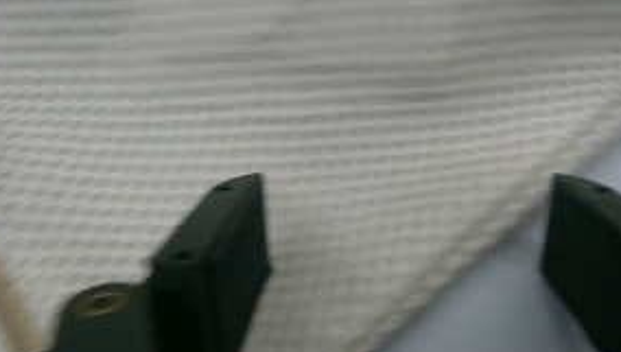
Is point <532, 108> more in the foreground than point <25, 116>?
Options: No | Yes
Yes

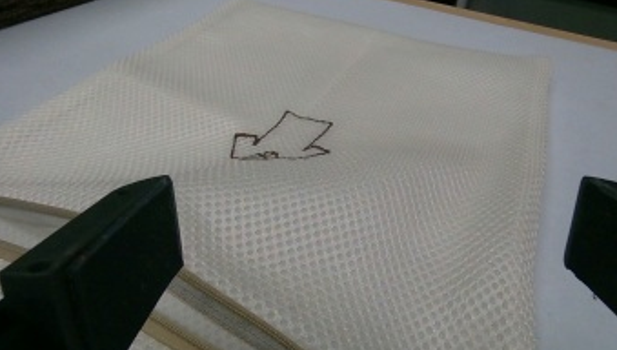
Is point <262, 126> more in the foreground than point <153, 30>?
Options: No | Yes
Yes

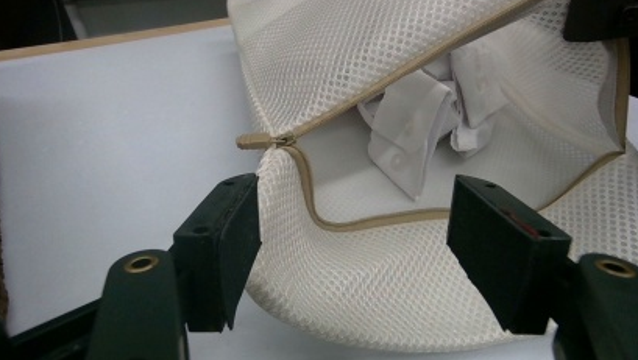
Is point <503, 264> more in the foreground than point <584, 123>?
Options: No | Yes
Yes

